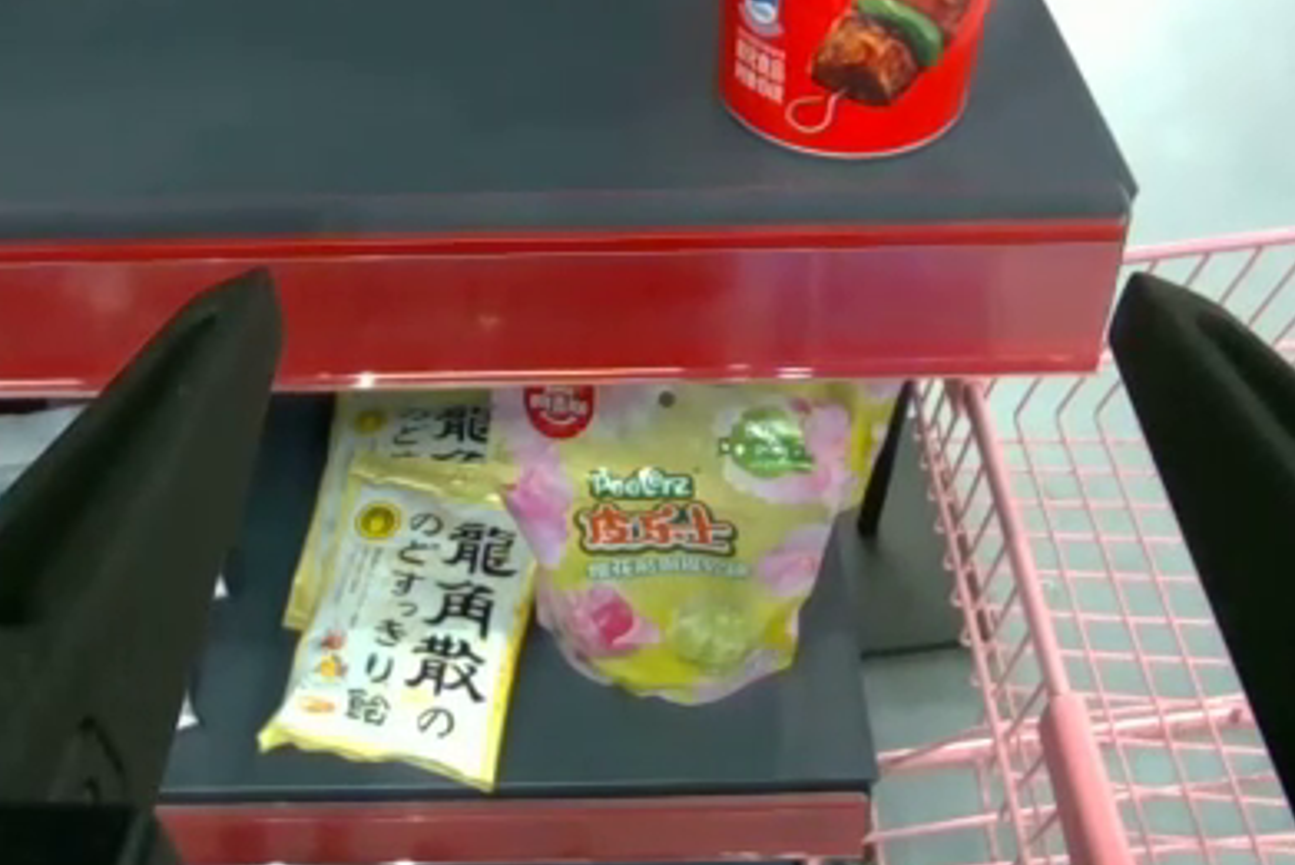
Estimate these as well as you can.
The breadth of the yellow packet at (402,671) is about 12.3 cm.
